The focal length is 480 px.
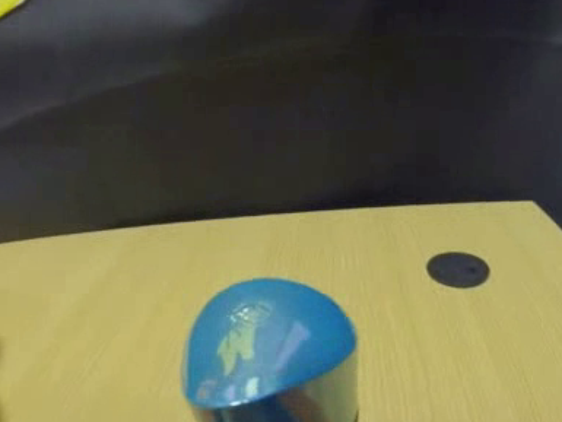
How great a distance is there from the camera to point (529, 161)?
1.863ft

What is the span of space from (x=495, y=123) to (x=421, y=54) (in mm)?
132

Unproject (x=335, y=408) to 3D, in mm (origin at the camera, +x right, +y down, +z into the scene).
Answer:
(12, 47, 94)

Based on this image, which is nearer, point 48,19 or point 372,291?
point 372,291

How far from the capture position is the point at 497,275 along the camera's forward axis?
40.0cm

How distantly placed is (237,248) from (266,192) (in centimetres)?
14.1

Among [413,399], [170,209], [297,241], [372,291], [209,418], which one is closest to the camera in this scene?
[209,418]

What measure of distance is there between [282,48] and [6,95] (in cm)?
40.1

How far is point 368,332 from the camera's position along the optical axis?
0.348 m

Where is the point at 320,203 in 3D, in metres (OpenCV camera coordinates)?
(0.052, -0.013, 0.627)

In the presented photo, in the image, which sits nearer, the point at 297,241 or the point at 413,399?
the point at 413,399

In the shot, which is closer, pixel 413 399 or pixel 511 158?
pixel 413 399

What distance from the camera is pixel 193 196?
2.112 ft

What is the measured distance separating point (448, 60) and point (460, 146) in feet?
0.406

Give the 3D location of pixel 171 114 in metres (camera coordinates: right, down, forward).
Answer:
(-0.137, -0.145, 0.597)

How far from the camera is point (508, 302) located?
0.358m

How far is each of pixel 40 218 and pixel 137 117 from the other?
25.7cm

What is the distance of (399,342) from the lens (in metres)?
0.332

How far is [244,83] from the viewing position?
0.570m

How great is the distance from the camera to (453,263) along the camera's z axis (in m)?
0.427

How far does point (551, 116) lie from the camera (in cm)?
53.9

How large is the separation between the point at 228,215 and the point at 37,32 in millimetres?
405

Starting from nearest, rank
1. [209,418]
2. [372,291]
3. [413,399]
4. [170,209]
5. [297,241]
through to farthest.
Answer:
[209,418], [413,399], [372,291], [297,241], [170,209]
